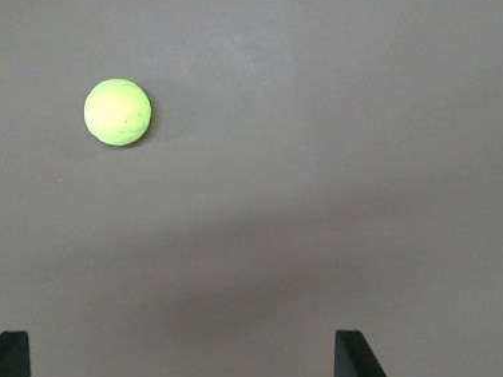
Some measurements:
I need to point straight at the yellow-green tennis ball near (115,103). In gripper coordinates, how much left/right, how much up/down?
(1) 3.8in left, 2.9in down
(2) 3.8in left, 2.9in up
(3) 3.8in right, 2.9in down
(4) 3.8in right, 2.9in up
2

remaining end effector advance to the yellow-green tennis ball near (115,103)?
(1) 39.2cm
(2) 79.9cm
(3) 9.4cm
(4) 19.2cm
1

